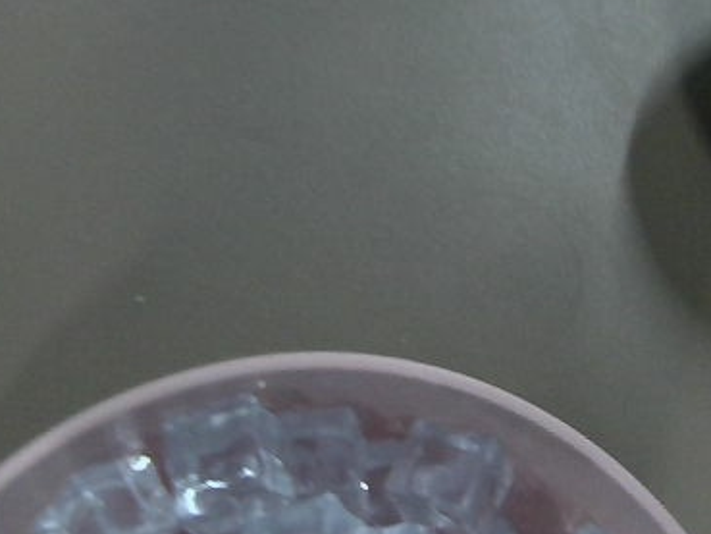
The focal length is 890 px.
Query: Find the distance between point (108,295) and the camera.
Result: 289 mm
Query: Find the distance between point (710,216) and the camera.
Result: 303 mm
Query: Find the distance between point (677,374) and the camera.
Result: 293 mm
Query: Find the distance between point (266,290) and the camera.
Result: 292 mm
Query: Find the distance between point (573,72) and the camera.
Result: 311 mm
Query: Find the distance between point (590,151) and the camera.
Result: 305 mm
